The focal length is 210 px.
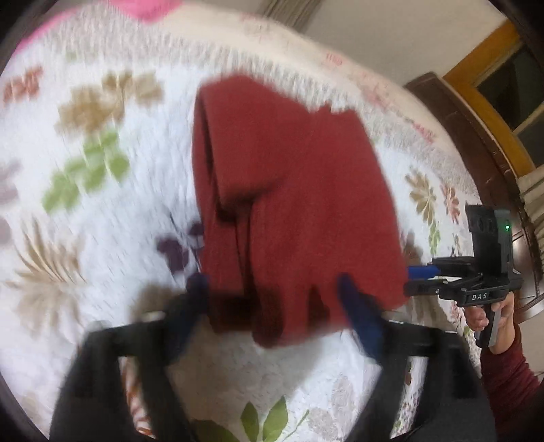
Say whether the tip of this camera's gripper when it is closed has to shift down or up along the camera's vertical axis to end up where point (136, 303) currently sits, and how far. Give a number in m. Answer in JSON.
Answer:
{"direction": "down", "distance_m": 0.020}

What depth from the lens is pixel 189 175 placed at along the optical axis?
17.5 centimetres

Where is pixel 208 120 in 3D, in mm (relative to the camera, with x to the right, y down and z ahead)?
(-63, -102, 180)

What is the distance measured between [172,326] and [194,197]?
12.6cm

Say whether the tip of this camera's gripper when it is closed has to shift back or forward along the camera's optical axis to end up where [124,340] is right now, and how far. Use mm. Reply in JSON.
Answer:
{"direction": "back", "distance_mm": 76}

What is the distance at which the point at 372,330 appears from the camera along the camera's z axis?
0.227 feet

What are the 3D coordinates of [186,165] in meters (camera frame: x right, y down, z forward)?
(-0.080, -0.054, 0.175)

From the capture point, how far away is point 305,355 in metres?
0.154

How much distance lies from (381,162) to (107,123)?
428 millimetres

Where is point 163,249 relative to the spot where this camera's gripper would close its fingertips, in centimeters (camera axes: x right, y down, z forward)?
(-8.2, -1.5, 1.0)

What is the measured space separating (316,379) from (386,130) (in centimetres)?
50.5

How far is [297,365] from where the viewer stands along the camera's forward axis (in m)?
0.147

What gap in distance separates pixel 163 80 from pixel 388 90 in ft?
3.151

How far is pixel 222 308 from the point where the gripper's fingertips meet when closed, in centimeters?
4.4

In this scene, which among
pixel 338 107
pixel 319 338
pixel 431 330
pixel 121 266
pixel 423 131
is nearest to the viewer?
pixel 431 330

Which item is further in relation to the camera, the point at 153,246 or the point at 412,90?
the point at 412,90

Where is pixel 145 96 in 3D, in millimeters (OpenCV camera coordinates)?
(-139, -138, 163)

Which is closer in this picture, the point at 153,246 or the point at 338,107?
the point at 153,246

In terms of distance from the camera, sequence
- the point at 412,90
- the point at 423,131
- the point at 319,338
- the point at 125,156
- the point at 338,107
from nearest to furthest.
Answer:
the point at 125,156 → the point at 319,338 → the point at 338,107 → the point at 423,131 → the point at 412,90

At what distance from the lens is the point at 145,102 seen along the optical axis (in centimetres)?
16.2

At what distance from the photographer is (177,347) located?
2.42 inches

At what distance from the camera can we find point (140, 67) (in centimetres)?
17.6

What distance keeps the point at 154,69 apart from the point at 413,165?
1.759 ft

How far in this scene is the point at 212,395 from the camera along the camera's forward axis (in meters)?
0.109

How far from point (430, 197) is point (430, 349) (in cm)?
48.1

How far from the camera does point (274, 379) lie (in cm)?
13.4

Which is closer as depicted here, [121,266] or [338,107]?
[121,266]
